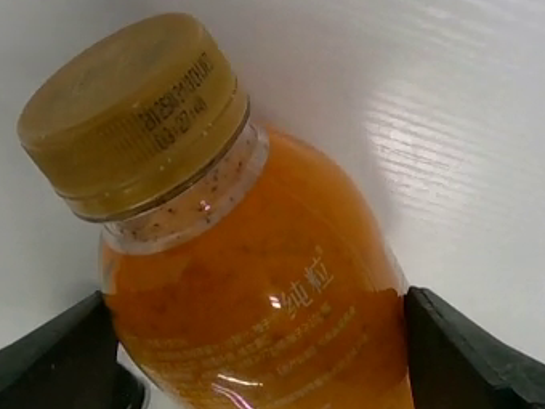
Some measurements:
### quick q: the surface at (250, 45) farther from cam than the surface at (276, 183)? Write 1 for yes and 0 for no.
1

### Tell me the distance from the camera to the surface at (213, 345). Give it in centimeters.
roughly 12.3 centimetres

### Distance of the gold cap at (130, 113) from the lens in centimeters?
roughly 11.1 centimetres

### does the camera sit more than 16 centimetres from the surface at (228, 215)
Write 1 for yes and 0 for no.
0

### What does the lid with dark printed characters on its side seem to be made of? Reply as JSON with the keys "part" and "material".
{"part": "lid", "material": "plastic"}

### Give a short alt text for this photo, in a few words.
Gold-capped orange drink bottle between dark gripper fingers

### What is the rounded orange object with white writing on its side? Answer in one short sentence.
It is a bottle of orange-coloured drink.

